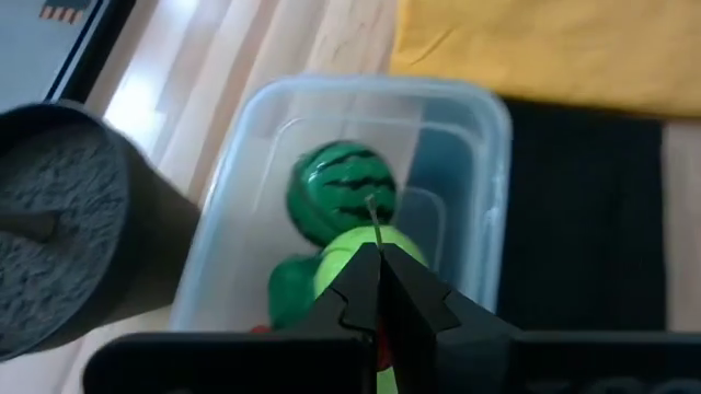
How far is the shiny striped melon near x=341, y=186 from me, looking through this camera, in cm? 17.3 centimetres
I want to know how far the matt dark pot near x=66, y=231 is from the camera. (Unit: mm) 169 millimetres
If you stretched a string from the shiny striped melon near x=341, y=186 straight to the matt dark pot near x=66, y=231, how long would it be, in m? 0.134 metres
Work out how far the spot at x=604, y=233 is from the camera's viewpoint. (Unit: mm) 193 millimetres
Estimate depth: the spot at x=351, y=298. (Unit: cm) 7.0 centimetres
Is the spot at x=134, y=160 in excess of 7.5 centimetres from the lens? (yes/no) yes
